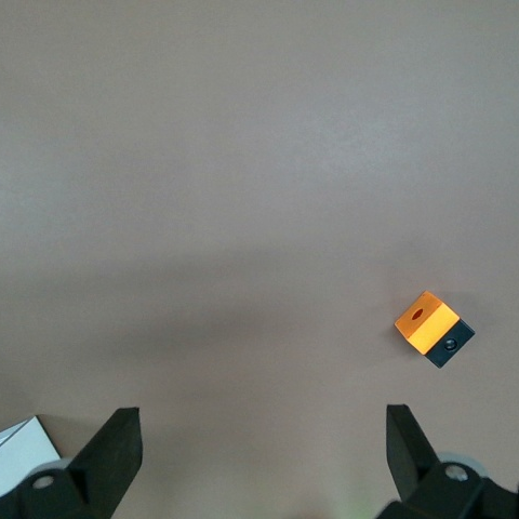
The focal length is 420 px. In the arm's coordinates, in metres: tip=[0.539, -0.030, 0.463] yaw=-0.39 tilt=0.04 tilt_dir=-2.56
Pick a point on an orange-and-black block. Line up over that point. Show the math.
Orange-and-black block: pixel (429, 324)
Where the gripper would land: (288, 255)
Error right in the image ~ 0.191 m
Error up in the image ~ -0.087 m
Image right, in the arm's axes = (cos(yaw), sin(yaw)) = (cos(-0.39), sin(-0.39)) = (0.925, -0.380)
Image up, in the arm's axes = (-sin(yaw), cos(yaw)) = (0.380, 0.925)
Move = error right * image right + error up * image up = 0.191 * (0.925, -0.380) + (-0.087) * (0.380, 0.925) = (0.144, -0.153) m
Goal = tip + move = (0.539, -0.030) + (0.144, -0.153) = (0.683, -0.183) m
Length of the move = sqrt(0.144**2 + (-0.153)**2) = 0.210 m
Lined up to begin with (within 0.02 m)? 0.210 >= 0.02, so no
